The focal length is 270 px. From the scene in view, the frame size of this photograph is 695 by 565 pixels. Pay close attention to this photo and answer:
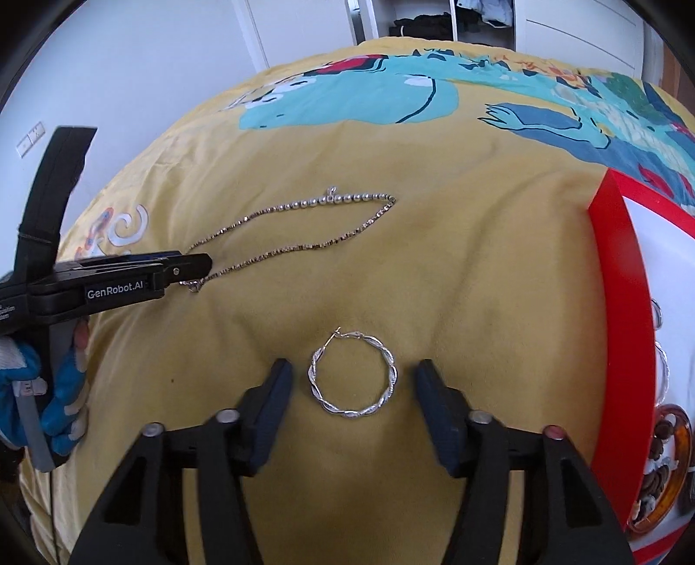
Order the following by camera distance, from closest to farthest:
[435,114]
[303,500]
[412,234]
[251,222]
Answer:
[303,500]
[412,234]
[251,222]
[435,114]

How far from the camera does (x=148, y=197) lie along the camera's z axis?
0.246 meters

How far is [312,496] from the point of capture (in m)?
0.085

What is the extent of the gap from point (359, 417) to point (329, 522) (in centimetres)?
4.8

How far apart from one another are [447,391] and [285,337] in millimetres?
76

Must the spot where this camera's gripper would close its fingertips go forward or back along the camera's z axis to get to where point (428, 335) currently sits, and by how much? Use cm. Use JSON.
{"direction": "back", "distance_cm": 2.0}

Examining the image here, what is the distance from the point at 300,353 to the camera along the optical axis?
0.384 feet

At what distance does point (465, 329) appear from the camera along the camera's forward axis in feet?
0.350

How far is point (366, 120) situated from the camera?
221 mm

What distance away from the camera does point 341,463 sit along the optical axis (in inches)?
3.55

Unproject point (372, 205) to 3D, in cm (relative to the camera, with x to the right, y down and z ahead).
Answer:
(1.1, -5.4, 15.3)

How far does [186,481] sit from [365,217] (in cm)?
17.5

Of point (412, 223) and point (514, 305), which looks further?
point (412, 223)

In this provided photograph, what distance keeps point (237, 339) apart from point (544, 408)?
145 millimetres

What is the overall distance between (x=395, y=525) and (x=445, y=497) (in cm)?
2.2

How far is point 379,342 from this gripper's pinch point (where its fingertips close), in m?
0.026

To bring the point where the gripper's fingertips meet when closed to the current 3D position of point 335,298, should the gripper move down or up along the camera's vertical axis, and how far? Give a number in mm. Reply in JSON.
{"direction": "up", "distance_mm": 36}

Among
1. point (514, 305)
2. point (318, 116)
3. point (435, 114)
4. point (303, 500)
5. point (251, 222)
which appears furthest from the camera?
point (318, 116)

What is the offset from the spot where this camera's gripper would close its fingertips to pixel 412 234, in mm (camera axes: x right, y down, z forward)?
(30, -69, 7)

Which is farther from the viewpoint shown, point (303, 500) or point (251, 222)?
point (251, 222)

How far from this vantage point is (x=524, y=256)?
0.381 feet

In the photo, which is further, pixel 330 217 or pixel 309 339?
pixel 330 217

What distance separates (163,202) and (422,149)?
0.877 feet

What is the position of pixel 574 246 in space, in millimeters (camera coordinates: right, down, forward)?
(125, -29, 112)

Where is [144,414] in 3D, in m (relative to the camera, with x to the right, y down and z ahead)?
(-0.124, 0.070, 0.111)

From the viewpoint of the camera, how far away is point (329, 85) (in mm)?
332

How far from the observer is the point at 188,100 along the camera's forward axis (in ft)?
3.490
